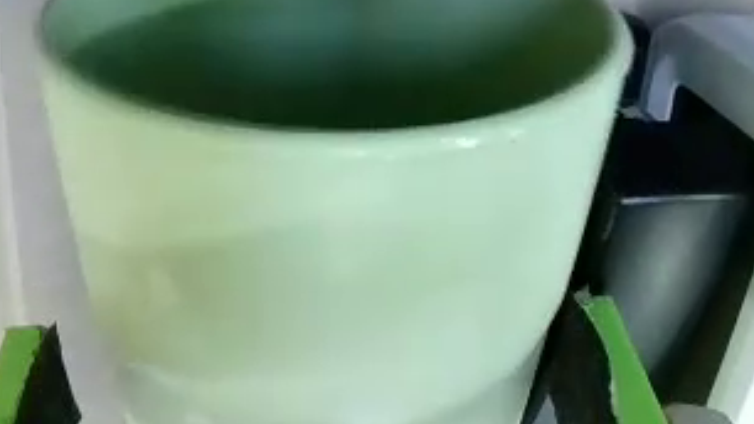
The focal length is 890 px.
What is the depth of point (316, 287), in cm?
10.6
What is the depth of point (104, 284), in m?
0.12
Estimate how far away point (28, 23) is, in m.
0.19
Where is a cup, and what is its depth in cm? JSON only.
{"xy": [326, 252], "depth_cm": 10.4}
